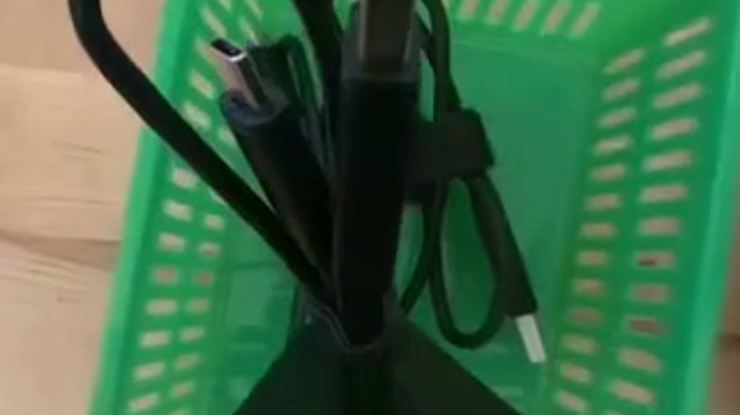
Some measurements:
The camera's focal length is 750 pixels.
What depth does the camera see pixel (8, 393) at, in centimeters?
About 19.9 cm
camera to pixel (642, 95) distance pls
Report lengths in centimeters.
About 19.1 cm
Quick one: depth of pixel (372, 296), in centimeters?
About 9.6 cm
